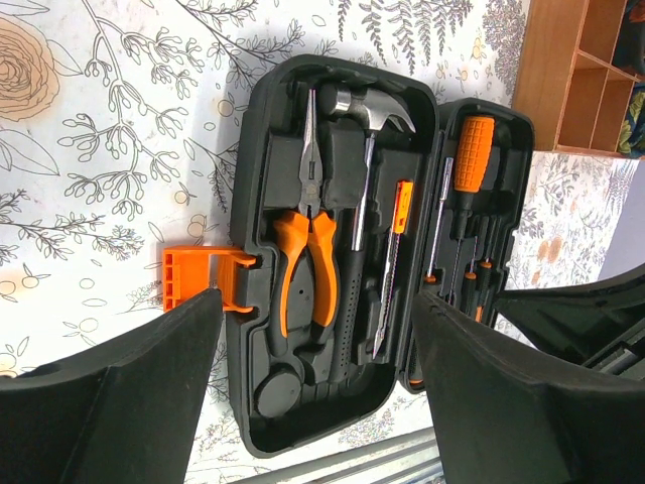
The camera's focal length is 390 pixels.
1. Take the fat orange handle seen at column 476, row 143 as the reference point: in the frame, is the thick orange handle seen at column 324, row 227 up or down from it?
down
2. If the fat orange handle seen at column 476, row 143 were picked up and set down at the thick orange handle seen at column 324, row 227, which way would it have moved across the image: left or right?
left
3. Is the gripper opening of 50 mm too narrow to fit around the fat orange handle seen at column 476, row 143? Write 1 for yes and 0 for no.
0
